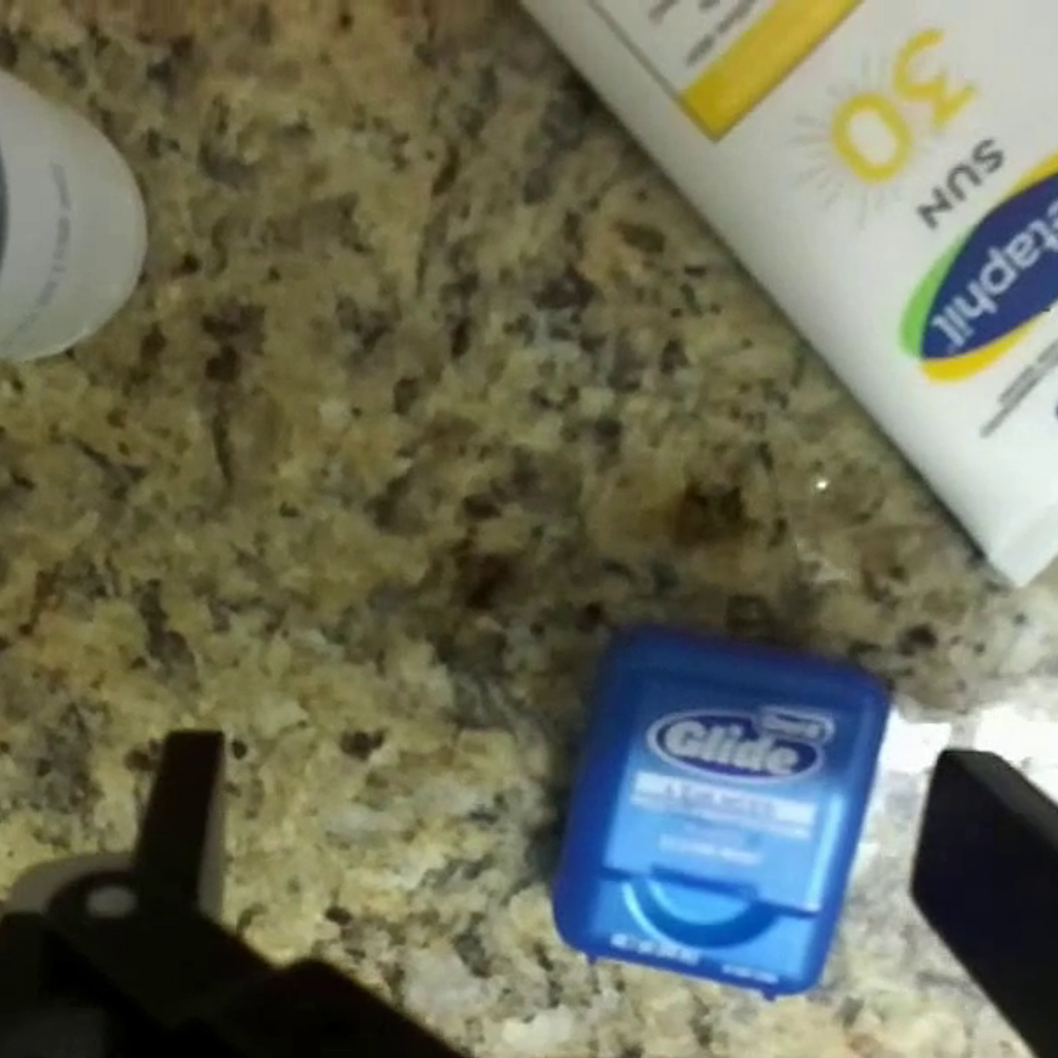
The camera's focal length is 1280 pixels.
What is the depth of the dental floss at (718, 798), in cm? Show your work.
Real size ≈ 4.9 cm
Edges: (681, 973), (752, 646)
Size in pixels = √((752 − 681)² + (973 − 646)²) = 335 px
Depth = focal length × real size / size in pixels = 1280 × 4.9 / 335 = 18.7 cm
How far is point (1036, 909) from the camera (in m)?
0.135
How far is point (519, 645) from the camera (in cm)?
20.3
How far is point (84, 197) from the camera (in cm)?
16.8
